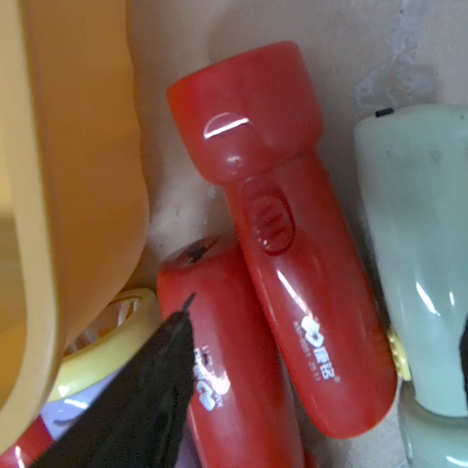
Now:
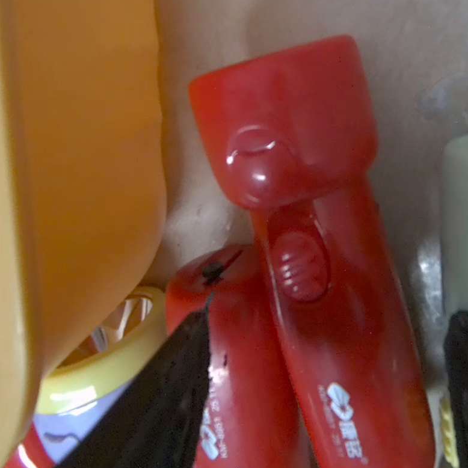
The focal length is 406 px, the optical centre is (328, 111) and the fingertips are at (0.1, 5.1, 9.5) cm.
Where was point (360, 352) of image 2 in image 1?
[323, 289]
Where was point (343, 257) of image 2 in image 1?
[302, 213]
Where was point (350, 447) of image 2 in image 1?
[324, 370]
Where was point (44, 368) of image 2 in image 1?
[61, 336]
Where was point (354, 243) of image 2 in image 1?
[311, 201]
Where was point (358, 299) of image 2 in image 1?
[319, 246]
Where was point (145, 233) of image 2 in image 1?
[133, 234]
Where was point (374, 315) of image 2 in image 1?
[333, 258]
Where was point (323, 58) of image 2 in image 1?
[272, 58]
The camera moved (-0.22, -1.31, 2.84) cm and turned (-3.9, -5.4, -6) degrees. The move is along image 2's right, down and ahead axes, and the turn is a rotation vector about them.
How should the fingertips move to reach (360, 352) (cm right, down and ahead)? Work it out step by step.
Same point in image 1: (323, 289)
Lens distortion: small
Corrected for the turn = (323, 289) rotated by (3.9, 5.4, 6) degrees = (344, 258)
Disparity in y = 258 - 352 = -94 px
Pixels from centre = 258 - 111 = 147 px
Depth = (focal length * move down - pixels from centre * move ahead) / disparity = (406 * (-1.31) - 147 * 2.84) / (-94) = (-531.86 - 417.48) / (-94) = -949.34 / (-94) = 10.1 cm
Right of the camera ~ 0.8 cm
Down from the camera ~ 5.6 cm
Offset = (right, down, depth) - fingertips = (0.8, 5.6, 10.1) - (0.1, 5.1, 9.5) = (0.7, 0.5, 0.6) cm
Between the fingers? yes
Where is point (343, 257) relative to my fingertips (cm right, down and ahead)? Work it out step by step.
Same point in image 1: (302, 213)
Lens distortion: small
Corrected for the turn = (302, 213) rotated by (3.9, 5.4, 6) degrees = (331, 183)
Disparity in y = 183 - 257 = -74 px
Pixels from centre = 183 - 111 = 72 px
Depth = (focal length * move down - pixels from centre * move ahead) / disparity = (406 * (-1.31) - 72 * 2.84) / (-74) = (-531.86 - 204.48) / (-74) = -736.34 / (-74) = 10.0 cm
Right of the camera ~ 0.3 cm
Down from the camera ~ 3.3 cm
Offset = (right, down, depth) - fingertips = (0.3, 3.3, 10.0) - (0.1, 5.1, 9.5) = (0.2, -1.8, 0.5) cm
Between the fingers? maybe
